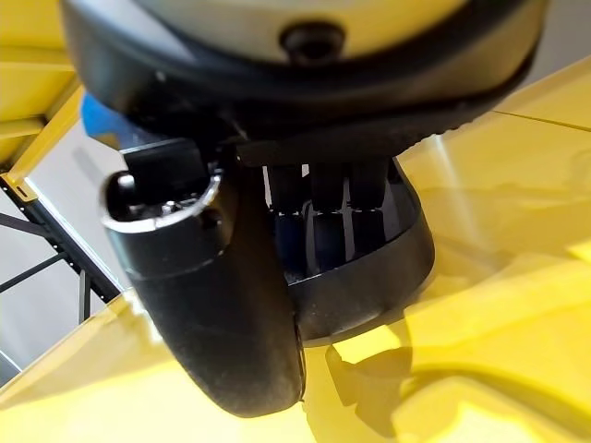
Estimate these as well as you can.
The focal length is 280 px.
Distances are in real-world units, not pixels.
Operator: Kindly provide the distance between the spot at pixel 232,425 and the spot at pixel 410,402.
Robot: ~84 millimeters
Operator: What's the z-distance of the spot at pixel 587,212 from the camera?
Robot: ~127 millimeters
Operator: dist the spot at pixel 298,416 to the spot at pixel 498,389?
Robot: ~74 millimeters
